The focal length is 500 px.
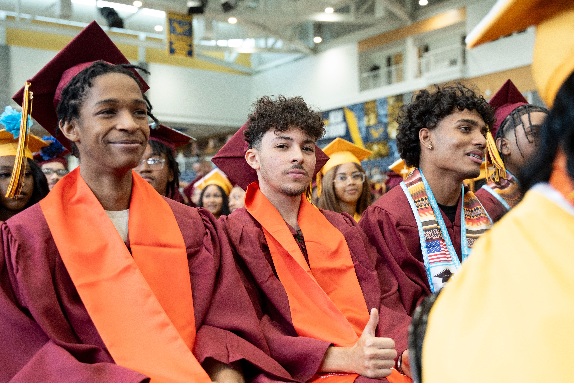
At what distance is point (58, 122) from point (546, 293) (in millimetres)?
2046

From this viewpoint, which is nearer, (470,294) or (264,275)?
(470,294)

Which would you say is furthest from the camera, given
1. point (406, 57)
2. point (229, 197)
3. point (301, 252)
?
point (406, 57)

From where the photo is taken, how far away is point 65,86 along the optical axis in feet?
6.94

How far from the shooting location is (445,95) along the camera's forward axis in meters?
3.15

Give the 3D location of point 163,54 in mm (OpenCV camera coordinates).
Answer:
(-5055, -5596, 20153)

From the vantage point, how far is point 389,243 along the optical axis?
9.08 ft

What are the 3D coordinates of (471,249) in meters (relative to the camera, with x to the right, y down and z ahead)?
(1.01, 0.32, 2.74)

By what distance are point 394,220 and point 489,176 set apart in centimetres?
142

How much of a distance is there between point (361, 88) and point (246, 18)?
4.86 m

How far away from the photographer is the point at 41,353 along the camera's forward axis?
1630 mm

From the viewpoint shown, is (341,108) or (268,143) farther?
(341,108)

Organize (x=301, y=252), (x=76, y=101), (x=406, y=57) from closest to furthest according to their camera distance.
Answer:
(x=76, y=101), (x=301, y=252), (x=406, y=57)

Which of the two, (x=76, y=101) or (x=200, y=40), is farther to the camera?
(x=200, y=40)

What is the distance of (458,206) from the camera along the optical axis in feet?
9.91

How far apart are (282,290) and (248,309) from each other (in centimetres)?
24

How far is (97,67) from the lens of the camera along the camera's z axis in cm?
208

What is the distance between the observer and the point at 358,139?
17.6 metres

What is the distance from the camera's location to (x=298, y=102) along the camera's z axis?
9.25 ft

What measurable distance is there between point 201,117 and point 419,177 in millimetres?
18372

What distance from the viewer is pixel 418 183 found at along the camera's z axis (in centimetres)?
303

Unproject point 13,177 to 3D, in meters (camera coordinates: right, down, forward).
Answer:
(-1.25, -0.06, 2.24)

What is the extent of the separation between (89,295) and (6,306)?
10.3 inches
